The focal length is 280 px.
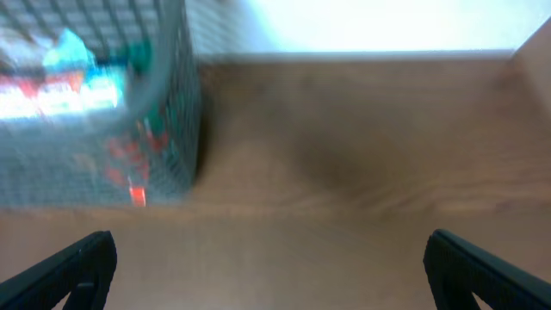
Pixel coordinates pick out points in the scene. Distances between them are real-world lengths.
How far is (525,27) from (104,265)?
2.533ft

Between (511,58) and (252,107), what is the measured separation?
568 millimetres

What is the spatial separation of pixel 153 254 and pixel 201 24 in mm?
422

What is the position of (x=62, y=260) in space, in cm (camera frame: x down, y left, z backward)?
(2.8, 5.5, -7.2)

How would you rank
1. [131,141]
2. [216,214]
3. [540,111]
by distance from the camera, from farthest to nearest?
1. [540,111]
2. [216,214]
3. [131,141]

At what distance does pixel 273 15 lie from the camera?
1.716 ft

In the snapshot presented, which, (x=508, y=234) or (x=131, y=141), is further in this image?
(x=508, y=234)

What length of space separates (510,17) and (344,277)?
0.57 meters

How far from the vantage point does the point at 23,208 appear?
0.45 metres

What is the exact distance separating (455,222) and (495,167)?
5.35 inches

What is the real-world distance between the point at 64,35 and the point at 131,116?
35.3cm

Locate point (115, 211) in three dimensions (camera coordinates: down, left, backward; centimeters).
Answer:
(9.3, 25.4, -44.8)

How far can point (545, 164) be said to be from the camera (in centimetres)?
48.1

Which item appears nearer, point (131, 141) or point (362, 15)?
point (131, 141)

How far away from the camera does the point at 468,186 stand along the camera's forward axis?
18.22 inches

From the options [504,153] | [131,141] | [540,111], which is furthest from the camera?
[540,111]

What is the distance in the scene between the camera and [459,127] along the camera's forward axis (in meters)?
0.52

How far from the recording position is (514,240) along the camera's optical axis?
42.1 cm

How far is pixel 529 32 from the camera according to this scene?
55.8 cm

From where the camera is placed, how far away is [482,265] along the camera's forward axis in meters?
0.07

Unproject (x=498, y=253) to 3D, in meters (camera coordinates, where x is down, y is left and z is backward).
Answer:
(0.149, -0.337, -0.413)

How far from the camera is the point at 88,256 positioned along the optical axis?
8.1 centimetres
